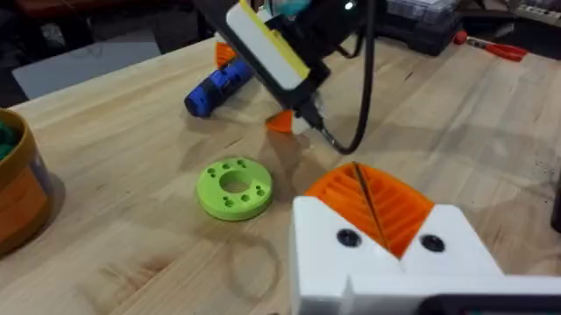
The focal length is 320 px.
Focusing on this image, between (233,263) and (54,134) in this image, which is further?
(54,134)

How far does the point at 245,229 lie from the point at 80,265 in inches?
6.48

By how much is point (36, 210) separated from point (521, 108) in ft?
2.44

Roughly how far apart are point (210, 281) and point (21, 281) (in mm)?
174

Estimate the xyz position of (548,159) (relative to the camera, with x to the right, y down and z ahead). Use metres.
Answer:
(0.399, -0.001, 0.471)

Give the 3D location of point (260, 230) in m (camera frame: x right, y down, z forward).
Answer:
(-0.019, 0.077, 0.352)

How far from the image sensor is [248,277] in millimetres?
310

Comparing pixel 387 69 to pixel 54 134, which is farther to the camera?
pixel 387 69

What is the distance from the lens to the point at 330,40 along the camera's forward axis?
34.3 centimetres

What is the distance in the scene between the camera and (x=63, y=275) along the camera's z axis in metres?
0.30

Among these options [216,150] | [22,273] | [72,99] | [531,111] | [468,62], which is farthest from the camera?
[468,62]

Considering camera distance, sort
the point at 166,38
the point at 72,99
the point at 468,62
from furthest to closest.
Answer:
the point at 166,38 > the point at 468,62 > the point at 72,99

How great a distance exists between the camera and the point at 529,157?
47.4cm

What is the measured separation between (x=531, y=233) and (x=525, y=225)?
1.1 cm

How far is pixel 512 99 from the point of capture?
60.2 centimetres

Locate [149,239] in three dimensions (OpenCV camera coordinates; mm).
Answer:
(-136, 83, 337)

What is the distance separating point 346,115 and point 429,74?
262mm

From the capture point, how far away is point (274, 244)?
1.114ft

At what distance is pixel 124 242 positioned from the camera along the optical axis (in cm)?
33.2

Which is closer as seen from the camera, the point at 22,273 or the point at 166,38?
the point at 22,273

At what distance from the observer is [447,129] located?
518 mm

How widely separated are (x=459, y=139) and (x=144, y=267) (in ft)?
1.55

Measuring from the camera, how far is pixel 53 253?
320 millimetres
